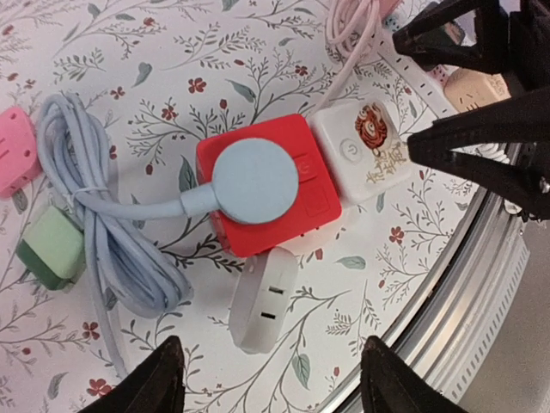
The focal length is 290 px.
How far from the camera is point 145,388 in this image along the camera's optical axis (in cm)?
6.1

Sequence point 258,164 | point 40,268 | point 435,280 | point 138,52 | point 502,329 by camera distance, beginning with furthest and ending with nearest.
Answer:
point 502,329, point 435,280, point 138,52, point 40,268, point 258,164

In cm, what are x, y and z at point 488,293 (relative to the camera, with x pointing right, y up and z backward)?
(27.5, -11.6, -29.1)

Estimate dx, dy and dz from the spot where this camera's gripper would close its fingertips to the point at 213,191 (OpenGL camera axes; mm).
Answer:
(-24, 57, -24)

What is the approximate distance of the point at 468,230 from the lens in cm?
30.3

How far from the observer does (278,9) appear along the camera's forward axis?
0.28 m

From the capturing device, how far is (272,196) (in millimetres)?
120

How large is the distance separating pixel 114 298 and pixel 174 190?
91 millimetres

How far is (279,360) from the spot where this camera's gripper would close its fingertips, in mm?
133

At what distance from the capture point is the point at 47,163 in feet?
0.51

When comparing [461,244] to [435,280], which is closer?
[435,280]

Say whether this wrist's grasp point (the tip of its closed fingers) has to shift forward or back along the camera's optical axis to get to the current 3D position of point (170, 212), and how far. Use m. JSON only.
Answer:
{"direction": "forward", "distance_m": 0.023}

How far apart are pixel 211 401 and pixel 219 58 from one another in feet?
0.94

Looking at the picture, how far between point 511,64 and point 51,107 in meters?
0.31

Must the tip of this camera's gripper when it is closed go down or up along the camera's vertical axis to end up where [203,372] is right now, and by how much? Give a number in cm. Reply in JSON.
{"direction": "down", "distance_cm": 7.2}

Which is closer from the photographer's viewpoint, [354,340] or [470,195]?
[354,340]

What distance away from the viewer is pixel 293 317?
0.22 m

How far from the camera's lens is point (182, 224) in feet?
0.68

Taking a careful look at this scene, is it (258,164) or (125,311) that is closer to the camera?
(258,164)

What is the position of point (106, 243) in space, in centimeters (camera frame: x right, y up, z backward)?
(-10.0, -2.4, -15.7)

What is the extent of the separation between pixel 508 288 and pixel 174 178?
0.44m

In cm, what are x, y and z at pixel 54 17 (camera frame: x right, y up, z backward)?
(-22.4, 19.0, -20.2)

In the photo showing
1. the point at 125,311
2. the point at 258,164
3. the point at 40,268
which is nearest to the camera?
the point at 258,164

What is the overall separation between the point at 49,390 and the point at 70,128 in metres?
0.19

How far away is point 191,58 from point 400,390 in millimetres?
272

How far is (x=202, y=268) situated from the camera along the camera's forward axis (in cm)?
20.4

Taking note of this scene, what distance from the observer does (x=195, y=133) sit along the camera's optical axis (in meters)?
0.22
